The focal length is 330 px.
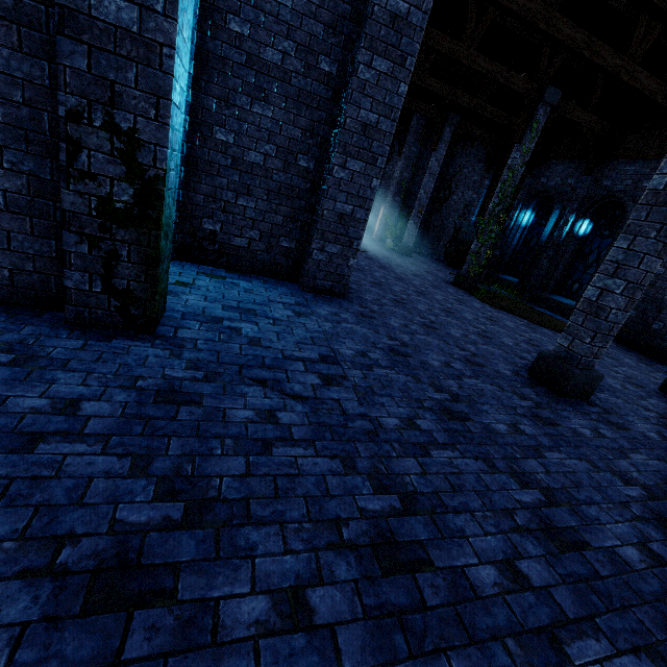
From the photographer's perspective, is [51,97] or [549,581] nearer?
[549,581]

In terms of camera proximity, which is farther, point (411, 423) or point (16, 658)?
point (411, 423)

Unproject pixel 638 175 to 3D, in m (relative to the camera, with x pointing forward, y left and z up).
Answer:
(11.64, -10.64, 5.51)

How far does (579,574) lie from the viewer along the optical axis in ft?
7.70

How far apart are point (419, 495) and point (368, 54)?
6456 millimetres

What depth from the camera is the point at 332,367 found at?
4.21 m

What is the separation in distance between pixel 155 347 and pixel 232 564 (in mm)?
2430

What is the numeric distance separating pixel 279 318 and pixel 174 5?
354 cm

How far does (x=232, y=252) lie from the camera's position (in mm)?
6691

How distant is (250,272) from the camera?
695cm

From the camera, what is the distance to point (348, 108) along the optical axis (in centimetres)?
569

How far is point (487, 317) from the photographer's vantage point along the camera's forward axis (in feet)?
31.2

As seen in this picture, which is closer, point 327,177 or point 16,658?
point 16,658

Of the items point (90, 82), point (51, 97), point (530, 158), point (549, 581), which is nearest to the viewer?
point (549, 581)

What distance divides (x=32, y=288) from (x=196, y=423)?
2.48m

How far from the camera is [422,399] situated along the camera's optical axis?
159 inches

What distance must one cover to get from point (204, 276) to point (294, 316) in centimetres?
195

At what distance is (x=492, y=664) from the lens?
1702 mm

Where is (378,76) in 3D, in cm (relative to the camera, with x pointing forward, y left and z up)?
(560, -76, 431)

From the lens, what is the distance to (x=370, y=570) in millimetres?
1972

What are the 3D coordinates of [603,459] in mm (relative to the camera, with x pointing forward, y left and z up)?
(3930, -3187, -1480)

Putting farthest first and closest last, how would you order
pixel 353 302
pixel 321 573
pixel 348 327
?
pixel 353 302
pixel 348 327
pixel 321 573

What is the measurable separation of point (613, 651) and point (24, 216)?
5.59 metres
